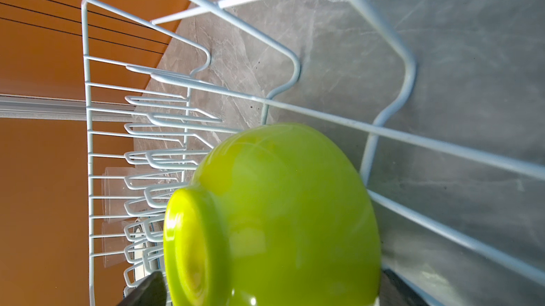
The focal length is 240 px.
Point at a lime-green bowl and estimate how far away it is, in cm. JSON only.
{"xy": [273, 240], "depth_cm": 8.3}
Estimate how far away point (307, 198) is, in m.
0.088
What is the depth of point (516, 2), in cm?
8.3
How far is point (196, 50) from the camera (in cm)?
30.9
